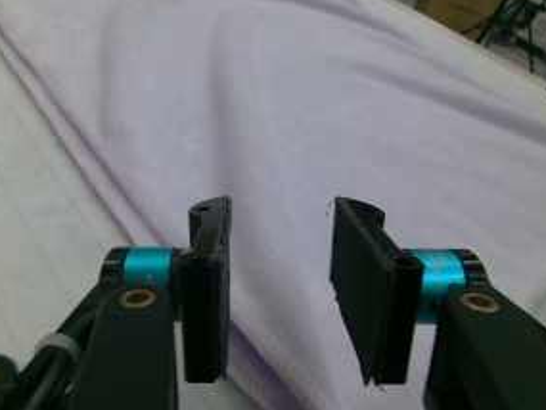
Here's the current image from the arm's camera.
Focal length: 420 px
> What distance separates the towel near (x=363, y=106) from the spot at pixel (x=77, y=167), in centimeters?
20.2 centimeters
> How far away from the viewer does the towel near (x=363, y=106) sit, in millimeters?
304 millimeters
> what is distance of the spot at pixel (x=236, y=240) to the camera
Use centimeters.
17.6 centimeters
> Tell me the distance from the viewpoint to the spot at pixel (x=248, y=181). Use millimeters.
204 millimeters
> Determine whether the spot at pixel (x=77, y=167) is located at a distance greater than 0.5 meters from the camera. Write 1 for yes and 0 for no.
0
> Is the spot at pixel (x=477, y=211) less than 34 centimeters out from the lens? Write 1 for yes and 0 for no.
1
